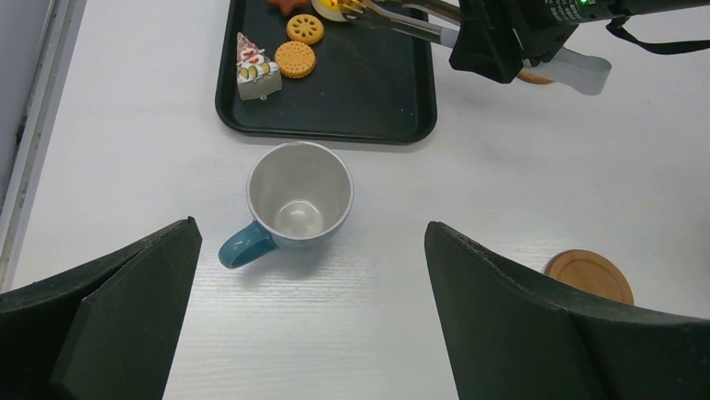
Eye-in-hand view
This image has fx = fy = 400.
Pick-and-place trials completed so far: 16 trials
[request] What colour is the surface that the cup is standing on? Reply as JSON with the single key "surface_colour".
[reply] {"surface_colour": "white"}
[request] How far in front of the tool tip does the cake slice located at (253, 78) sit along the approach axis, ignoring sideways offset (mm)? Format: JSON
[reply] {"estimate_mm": 266}
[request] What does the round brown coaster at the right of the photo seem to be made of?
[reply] Wood or cork
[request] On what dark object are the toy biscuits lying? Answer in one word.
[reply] Tray
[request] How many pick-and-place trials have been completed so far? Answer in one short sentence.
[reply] So far, 16 trials have been completed.
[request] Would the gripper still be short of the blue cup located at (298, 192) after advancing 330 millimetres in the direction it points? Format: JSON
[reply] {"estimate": false}
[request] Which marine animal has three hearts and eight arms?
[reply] An octopus
